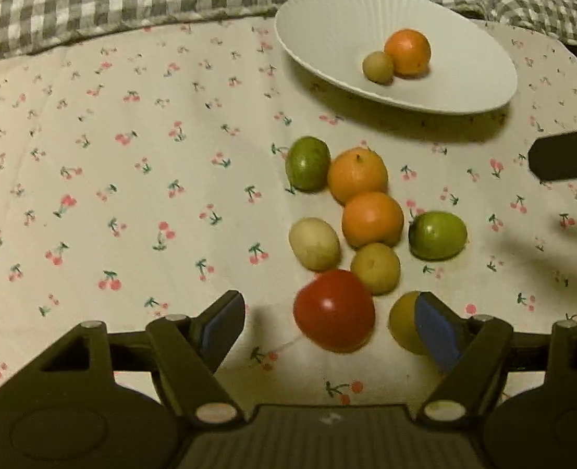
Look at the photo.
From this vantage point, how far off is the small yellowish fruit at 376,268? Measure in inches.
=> 7.4
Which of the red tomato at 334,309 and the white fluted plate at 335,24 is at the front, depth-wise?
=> red tomato
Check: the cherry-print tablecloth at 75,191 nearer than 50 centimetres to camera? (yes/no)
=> yes
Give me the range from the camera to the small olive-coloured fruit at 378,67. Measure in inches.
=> 11.1
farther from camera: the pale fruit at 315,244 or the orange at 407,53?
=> orange
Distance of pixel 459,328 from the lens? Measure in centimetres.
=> 10.2
